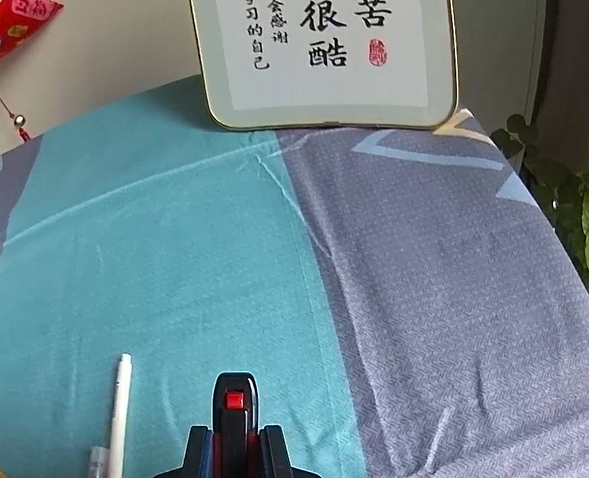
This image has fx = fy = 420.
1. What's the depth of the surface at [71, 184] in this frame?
It's roughly 34.1 cm from the lens.
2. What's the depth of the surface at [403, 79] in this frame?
It's roughly 28.9 cm from the lens.
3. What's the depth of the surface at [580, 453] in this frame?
It's roughly 14.3 cm from the lens.
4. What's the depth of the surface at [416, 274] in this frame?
It's roughly 22.2 cm from the lens.
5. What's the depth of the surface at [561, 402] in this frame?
It's roughly 16.3 cm from the lens.
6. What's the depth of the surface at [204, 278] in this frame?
It's roughly 24.2 cm from the lens.
